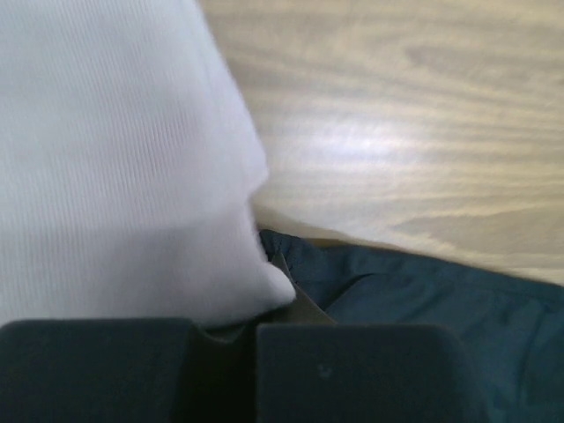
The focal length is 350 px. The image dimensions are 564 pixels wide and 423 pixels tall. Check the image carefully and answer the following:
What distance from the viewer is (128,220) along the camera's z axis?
12.4 centimetres

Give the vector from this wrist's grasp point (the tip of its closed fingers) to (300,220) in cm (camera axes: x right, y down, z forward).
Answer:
(1.5, -1.6, 3.1)

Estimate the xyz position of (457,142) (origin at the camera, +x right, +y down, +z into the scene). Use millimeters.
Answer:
(100, -42, 198)

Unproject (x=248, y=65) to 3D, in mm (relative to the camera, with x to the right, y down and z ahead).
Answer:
(-16, -67, 153)

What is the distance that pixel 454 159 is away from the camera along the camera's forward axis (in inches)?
7.89

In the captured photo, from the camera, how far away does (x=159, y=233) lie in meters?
0.127

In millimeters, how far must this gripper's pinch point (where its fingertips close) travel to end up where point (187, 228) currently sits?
38

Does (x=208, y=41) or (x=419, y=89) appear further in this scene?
(x=419, y=89)

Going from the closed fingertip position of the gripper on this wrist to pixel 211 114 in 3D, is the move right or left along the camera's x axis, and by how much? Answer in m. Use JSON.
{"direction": "left", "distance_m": 0.024}

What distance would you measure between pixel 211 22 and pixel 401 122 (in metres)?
0.106

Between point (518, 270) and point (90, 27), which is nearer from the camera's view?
point (90, 27)

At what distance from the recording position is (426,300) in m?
0.225

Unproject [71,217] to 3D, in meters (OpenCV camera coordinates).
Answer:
(-0.074, 0.001, 0.119)

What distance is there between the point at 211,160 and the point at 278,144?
38mm

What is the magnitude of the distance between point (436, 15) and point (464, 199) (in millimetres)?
105

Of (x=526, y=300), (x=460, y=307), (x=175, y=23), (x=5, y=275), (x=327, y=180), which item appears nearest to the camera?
(x=5, y=275)

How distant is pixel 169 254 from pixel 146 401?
0.335 ft

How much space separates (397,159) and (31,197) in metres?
0.167

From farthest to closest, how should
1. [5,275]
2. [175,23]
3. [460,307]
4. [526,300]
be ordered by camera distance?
1. [526,300]
2. [460,307]
3. [175,23]
4. [5,275]

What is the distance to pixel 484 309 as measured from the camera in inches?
9.83

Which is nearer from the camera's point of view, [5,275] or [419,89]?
[5,275]

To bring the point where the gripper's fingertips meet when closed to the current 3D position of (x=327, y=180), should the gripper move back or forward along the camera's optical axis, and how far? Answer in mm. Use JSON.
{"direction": "forward", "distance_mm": 30}

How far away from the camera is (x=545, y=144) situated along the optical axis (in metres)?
0.220

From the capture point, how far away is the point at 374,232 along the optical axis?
196 mm

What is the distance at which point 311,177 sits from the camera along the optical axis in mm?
176

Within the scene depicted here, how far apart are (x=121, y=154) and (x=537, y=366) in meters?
0.340

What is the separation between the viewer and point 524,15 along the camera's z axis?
191mm
